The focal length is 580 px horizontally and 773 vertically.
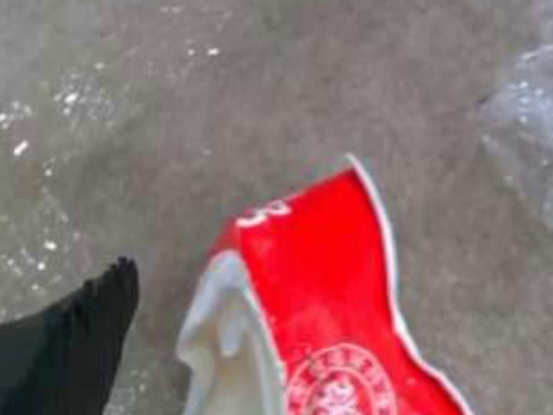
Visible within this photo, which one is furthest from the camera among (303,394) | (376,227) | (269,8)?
(269,8)

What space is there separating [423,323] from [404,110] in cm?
8.8

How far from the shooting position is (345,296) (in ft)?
0.70

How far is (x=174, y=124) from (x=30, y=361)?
7.99 inches

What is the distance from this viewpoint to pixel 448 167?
278 millimetres

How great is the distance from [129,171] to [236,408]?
0.11 meters

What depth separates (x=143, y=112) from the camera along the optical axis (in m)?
0.29

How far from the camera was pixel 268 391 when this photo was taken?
0.16 m

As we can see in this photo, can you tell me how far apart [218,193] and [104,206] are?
5.0cm

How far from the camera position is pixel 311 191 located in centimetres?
24.5

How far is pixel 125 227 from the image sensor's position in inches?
10.27

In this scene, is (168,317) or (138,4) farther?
(138,4)

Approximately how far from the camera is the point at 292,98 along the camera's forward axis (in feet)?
0.96

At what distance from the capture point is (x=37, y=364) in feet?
0.29

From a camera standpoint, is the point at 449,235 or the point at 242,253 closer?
the point at 242,253

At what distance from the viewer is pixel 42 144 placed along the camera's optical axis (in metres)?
0.28

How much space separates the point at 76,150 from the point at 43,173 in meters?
0.02

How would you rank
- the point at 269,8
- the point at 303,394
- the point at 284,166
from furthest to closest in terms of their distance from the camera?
1. the point at 269,8
2. the point at 284,166
3. the point at 303,394

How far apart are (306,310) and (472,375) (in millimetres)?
80

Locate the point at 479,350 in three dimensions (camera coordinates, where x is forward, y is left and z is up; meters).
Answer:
(0.240, -0.087, -0.046)

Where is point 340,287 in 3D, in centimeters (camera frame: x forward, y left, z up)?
(21.6, -2.4, -2.3)

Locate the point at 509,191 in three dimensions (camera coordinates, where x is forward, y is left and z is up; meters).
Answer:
(0.273, -0.113, 0.006)

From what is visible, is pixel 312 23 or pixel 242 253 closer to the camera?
pixel 242 253
